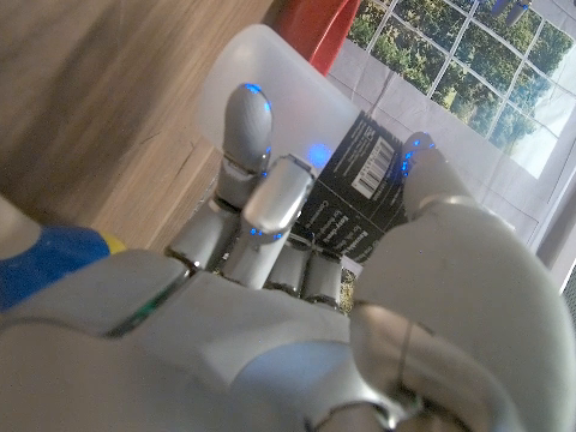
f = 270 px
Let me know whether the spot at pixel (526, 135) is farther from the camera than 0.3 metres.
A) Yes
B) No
A
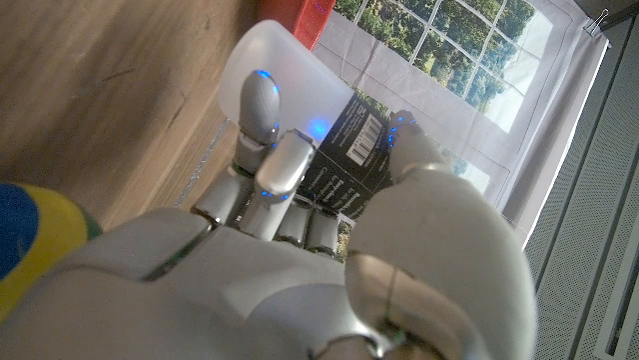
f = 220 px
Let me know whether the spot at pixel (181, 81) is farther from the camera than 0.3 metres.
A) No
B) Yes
A
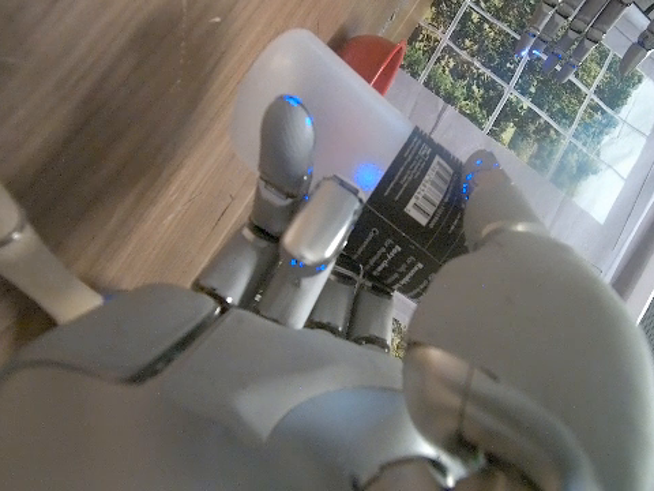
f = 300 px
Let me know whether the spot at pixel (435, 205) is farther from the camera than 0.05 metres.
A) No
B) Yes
B
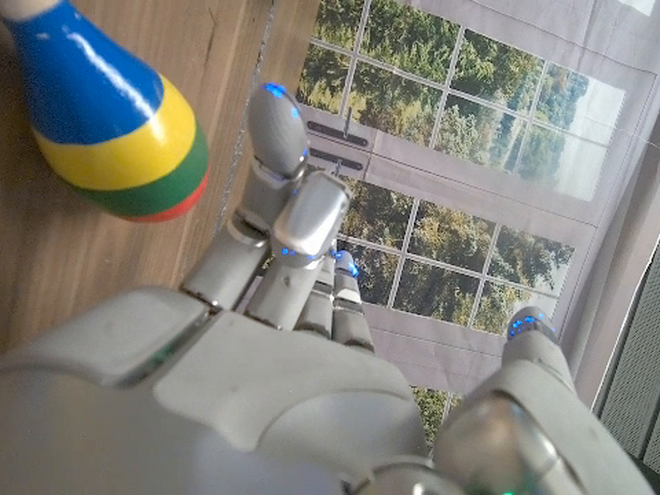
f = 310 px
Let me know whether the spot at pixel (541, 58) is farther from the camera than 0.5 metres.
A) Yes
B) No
A
